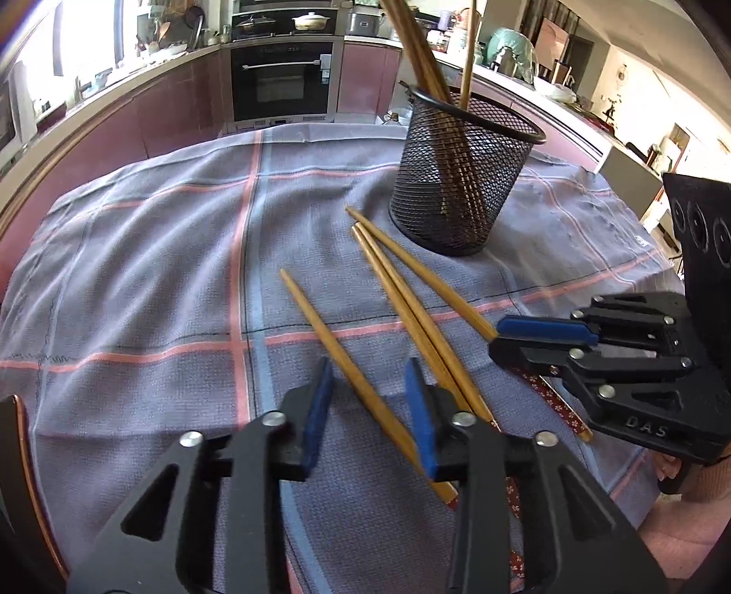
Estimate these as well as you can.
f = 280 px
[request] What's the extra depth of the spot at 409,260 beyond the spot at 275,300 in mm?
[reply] 29 millimeters
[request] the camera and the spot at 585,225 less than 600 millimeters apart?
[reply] yes
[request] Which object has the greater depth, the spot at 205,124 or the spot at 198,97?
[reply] the spot at 205,124
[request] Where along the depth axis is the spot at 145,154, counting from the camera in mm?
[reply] 630 millimeters
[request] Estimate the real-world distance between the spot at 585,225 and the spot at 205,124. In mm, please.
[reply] 1947 millimeters
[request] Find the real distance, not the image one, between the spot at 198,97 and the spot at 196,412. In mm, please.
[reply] 1775 millimeters
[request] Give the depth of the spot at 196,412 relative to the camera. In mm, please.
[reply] 102 millimeters
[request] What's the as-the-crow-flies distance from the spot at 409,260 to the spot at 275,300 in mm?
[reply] 84 millimeters
